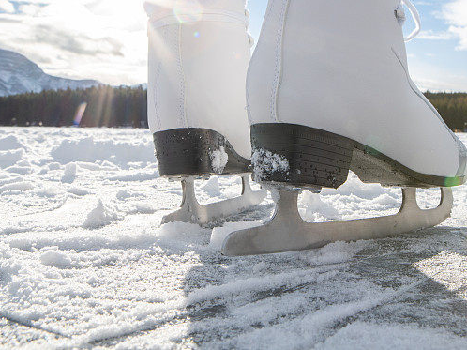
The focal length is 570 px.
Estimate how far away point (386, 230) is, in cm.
52.9
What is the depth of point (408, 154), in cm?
51.6
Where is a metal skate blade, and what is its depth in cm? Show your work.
Position in the image: (329, 232)
Endpoints: (224, 241), (451, 209)
Size in the image = √((451 - 224)² + (241 - 209)²) = 229 px
Physical size ≈ 19.2 cm
Depth = focal length · physical size / size in the image = 570 · 19.2 / 229 = 47.8 cm
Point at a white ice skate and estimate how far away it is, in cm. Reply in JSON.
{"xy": [340, 94], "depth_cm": 48.5}
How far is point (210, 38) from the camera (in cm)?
62.7
